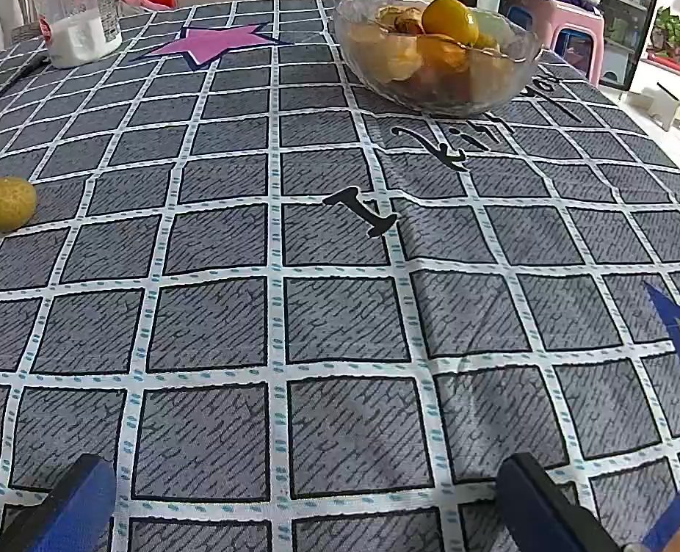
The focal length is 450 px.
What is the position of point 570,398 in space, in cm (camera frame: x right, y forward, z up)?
(7.3, 12.6, -3.6)

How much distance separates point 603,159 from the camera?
22.4 cm

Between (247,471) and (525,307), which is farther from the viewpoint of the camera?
(525,307)

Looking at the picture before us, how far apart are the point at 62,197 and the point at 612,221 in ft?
0.845

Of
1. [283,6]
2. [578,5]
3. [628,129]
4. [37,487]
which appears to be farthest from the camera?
[578,5]

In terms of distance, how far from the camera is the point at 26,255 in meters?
0.155

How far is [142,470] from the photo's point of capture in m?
0.103

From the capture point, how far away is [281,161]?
19.7cm

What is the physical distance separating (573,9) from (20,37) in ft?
5.807

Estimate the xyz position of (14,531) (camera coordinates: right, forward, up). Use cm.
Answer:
(-6.2, 6.0, -4.7)

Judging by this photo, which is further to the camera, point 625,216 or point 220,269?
point 625,216

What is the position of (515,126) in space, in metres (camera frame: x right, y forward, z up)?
(0.102, 0.241, 0.089)

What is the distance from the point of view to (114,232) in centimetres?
16.5

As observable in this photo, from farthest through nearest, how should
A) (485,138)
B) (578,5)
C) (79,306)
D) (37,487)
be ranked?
(578,5) → (485,138) → (79,306) → (37,487)

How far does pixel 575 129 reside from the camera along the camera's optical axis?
24.8 centimetres

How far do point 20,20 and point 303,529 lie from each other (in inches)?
64.63

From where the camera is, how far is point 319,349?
13.2 centimetres

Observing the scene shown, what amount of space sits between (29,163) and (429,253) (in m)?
0.215

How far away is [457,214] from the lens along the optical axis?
17.9 cm

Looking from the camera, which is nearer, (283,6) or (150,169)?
(150,169)

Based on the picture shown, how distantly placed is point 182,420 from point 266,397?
0.024m

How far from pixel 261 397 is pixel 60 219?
12.7 cm

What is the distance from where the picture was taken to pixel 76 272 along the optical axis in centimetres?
15.0
